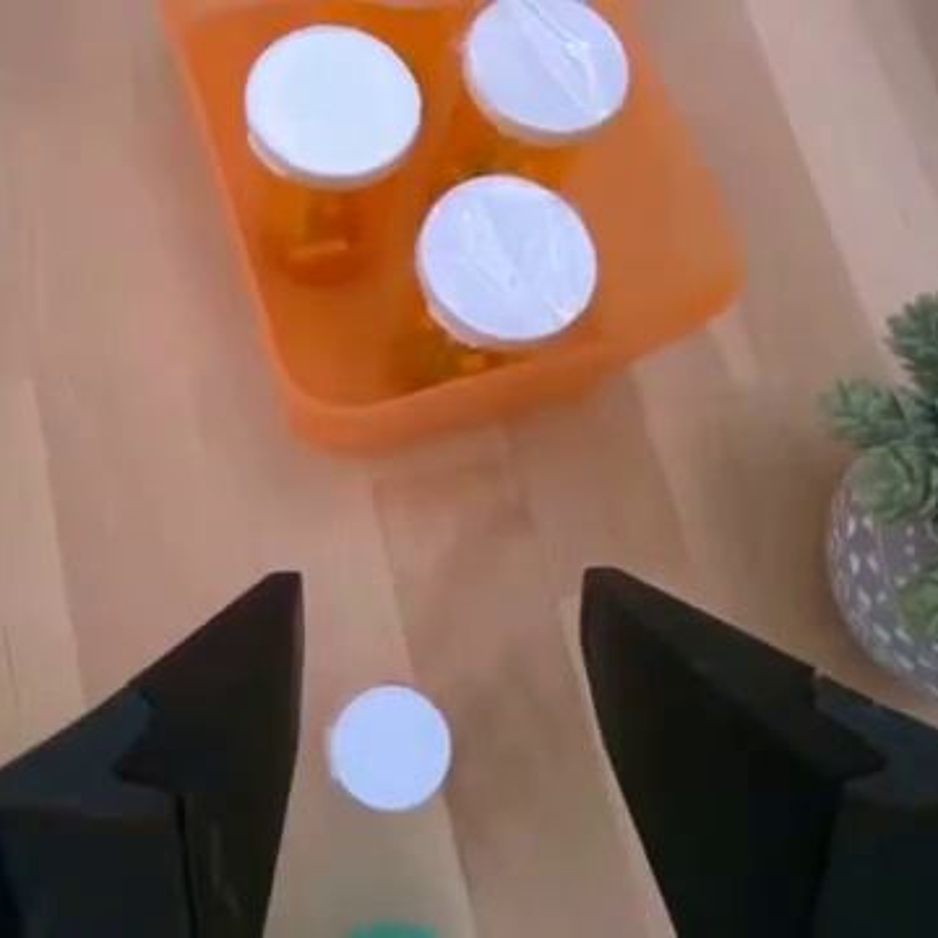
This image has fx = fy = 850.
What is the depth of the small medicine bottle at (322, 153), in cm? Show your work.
Physical size: about 4.0 cm
Endpoints: (254, 153), (407, 153)
Size in the image = 407 - 254 = 153 px
Depth = focal length * physical size / size in the image = 850 * 4.0 / 153 = 22.2 cm
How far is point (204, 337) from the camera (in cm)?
26.9
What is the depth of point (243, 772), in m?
0.074
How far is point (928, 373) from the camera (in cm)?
21.1
